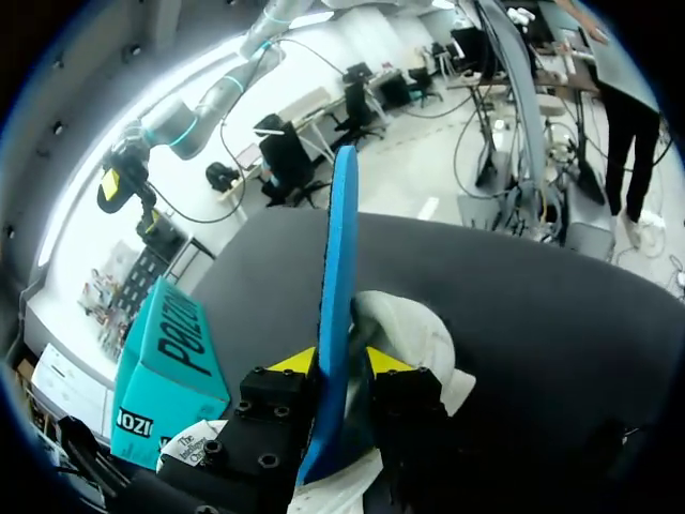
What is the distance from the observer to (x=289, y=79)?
8.616 ft

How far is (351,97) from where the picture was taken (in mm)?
2354

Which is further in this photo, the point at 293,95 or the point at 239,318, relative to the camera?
the point at 293,95

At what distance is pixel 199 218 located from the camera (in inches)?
96.96

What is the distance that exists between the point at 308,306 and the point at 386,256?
13.1 centimetres

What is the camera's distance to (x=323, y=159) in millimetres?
3271

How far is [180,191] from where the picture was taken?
220.4 centimetres

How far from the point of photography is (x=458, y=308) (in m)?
0.199

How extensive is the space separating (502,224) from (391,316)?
100.5 centimetres

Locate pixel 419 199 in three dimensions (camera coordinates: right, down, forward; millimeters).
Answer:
(553, -472, 1558)

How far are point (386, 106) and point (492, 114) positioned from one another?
7.557 feet

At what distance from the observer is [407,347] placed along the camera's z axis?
0.120m

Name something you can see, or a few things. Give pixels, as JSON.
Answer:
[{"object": "flat blue insole", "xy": [341, 237]}, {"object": "white lace-up shoe", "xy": [412, 332]}]

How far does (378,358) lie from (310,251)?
0.320 m

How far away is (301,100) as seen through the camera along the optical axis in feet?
9.338

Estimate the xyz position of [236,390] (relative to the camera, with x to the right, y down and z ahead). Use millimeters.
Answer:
(-170, 200, 286)

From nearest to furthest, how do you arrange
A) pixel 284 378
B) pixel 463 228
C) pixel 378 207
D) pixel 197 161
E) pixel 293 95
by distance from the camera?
pixel 284 378 → pixel 463 228 → pixel 378 207 → pixel 197 161 → pixel 293 95

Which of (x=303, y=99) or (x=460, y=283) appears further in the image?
(x=303, y=99)
